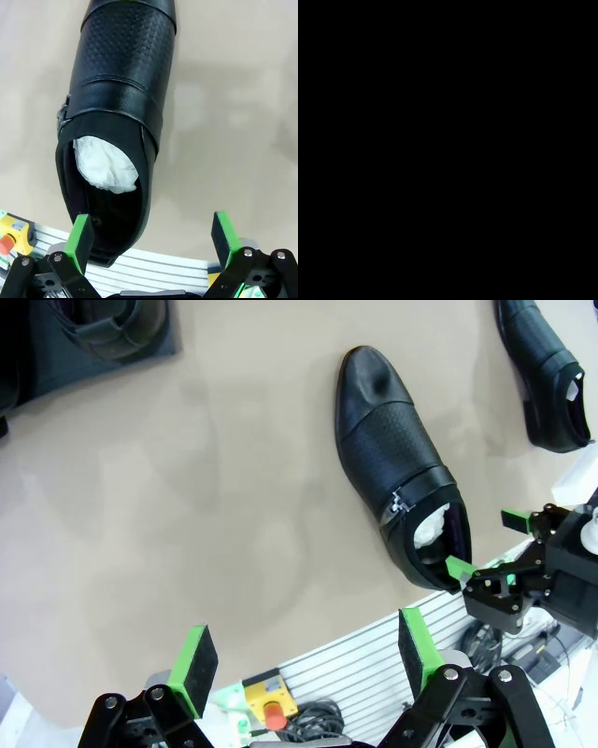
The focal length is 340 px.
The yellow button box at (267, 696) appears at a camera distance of 538 mm.
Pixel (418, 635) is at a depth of 112 mm.
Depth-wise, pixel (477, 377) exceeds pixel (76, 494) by 64 mm.
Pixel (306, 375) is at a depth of 327 mm.
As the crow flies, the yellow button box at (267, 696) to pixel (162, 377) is 510 mm.
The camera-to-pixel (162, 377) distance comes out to 294 mm.
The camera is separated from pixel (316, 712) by 624 mm.
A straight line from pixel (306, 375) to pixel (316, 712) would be 611 mm long.
